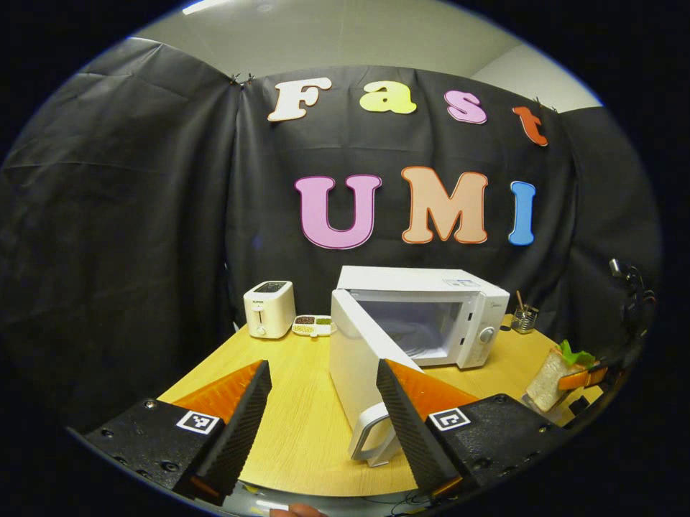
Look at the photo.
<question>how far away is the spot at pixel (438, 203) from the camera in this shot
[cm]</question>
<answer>Roughly 78.7 centimeters.</answer>
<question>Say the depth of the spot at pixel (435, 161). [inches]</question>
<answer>Around 30.7 inches.</answer>
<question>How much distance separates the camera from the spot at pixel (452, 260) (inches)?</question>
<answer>It's 32.3 inches away.</answer>
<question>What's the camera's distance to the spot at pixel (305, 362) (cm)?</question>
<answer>About 53.3 centimeters.</answer>
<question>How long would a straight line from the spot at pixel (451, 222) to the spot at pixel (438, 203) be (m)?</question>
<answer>Just about 0.094 meters.</answer>
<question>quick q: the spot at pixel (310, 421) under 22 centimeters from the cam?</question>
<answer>Nope.</answer>
